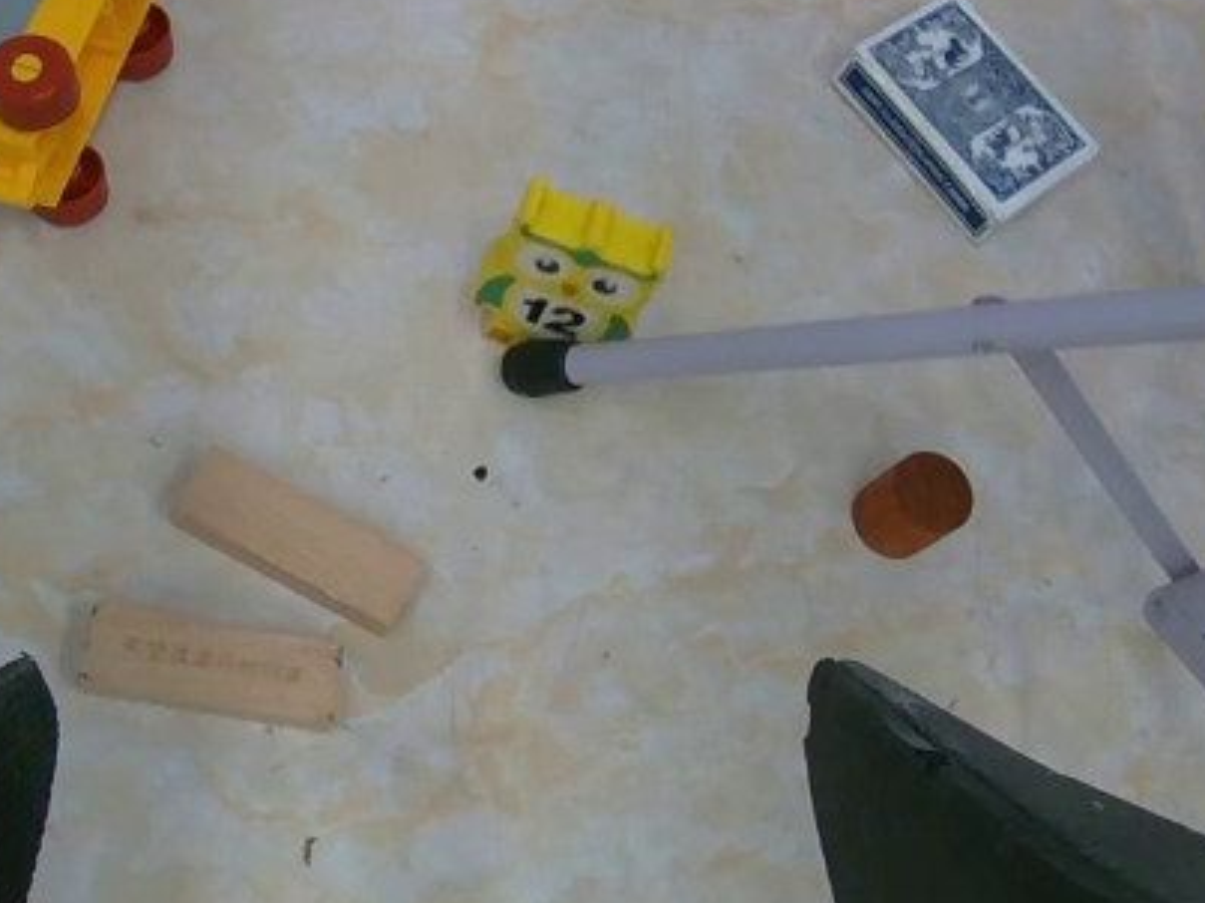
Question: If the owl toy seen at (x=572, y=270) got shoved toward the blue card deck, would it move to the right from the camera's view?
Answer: Yes

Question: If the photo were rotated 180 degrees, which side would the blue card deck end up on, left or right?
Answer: Left

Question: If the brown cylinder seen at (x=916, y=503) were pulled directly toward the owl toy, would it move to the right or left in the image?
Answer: Left

